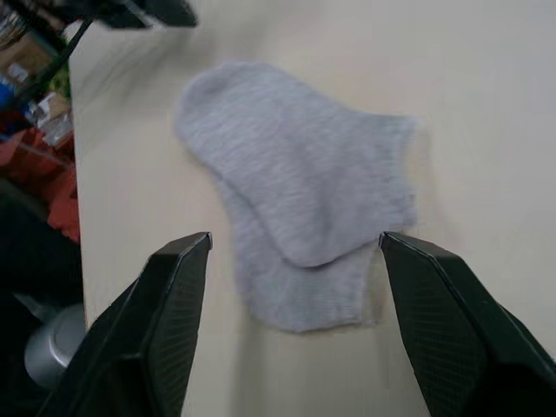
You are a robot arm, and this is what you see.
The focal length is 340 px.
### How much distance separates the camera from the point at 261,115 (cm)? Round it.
22 cm

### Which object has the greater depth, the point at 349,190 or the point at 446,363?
the point at 349,190

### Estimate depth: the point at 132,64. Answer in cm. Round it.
40 cm

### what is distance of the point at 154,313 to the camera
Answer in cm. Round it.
6 cm

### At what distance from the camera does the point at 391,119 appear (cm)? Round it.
18 cm

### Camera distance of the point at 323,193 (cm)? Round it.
17 cm

